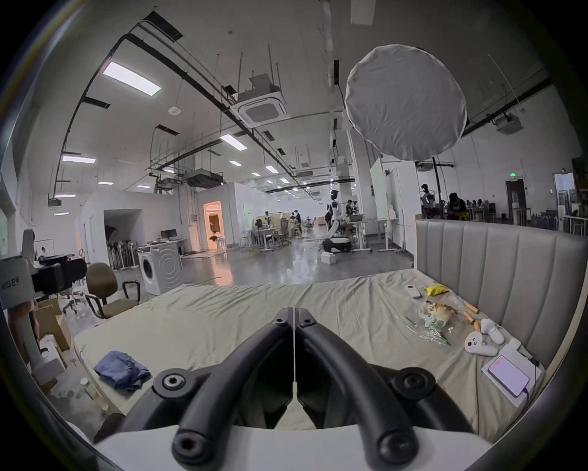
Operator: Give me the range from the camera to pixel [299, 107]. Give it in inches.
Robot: 208.8 inches
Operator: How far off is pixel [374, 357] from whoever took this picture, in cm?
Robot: 41.7 centimetres
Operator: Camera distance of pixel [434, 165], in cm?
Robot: 108.5 centimetres
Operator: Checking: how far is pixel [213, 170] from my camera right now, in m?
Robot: 7.588 metres
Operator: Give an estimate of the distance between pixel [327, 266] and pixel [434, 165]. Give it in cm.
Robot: 247.6 centimetres
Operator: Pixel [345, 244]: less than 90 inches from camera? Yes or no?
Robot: no
